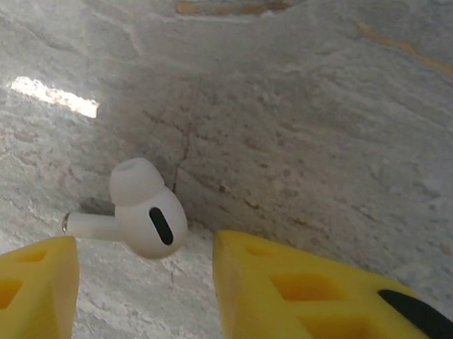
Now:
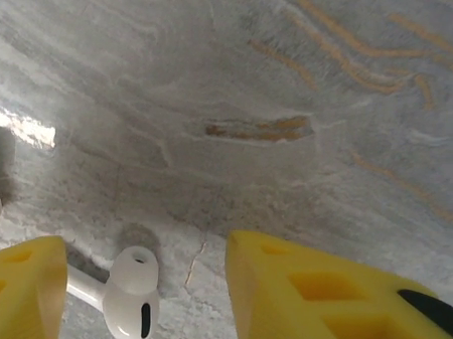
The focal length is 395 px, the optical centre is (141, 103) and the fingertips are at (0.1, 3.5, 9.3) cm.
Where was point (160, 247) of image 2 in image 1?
[140, 154]
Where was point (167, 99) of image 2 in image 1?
out of view
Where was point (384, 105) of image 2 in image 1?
out of view
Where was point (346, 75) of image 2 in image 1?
out of view
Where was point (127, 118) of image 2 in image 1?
[90, 2]
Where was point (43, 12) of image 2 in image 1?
out of view
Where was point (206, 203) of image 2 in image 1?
[185, 99]
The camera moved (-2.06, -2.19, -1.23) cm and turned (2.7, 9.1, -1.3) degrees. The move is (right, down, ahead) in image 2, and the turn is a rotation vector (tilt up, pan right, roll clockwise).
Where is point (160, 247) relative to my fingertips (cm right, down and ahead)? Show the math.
In image 1: (140, 154)
Lens distortion: small
With the camera's turn undone = (140, 154) rotated by (-2.7, -9.1, 1.3) degrees = (75, 173)
Shift in x = 75 - 160 = -85 px
Pixels from centre = 75 - 141 = -66 px
Depth = (focal length * move right - pixels from centre * move ahead) / shift = (395 * (-2.06) - (-66) * (-1.23)) / (-85) = (-813.7 - 81.18) / (-85) = -894.88 / (-85) = 10.5 cm
Right of the camera = (x - centre x) * depth / focal length = (160 - 141) * 10.5 / 395 = 0.5 cm
Down from the camera = (y - centre y) * depth / focal length = (247 - 103) * 10.5 / 395 = 3.8 cm
Offset = (right, down, depth) - fingertips = (0.5, 3.8, 10.5) - (0.1, 3.5, 9.3) = (0.4, 0.3, 1.2) cm
Would closing now pinch that exact spot? maybe
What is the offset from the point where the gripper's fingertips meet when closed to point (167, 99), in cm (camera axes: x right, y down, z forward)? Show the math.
In image 1: out of view, so can't triangulate
Depth by eye ~ 9.2 cm
Right of the camera = (x - centre x) * depth / focal length = (167 - 141) * 9.2 / 395 = 0.6 cm
Down from the camera = (y - centre y) * depth / focal length = (99 - 103) * 9.2 / 395 = -0.1 cm
Offset = (right, down, depth) - fingertips = (0.6, -0.1, 9.2) - (0.1, 3.5, 9.3) = (0.5, -3.6, -0.1) cm
Would closing now pinch that exact spot? no
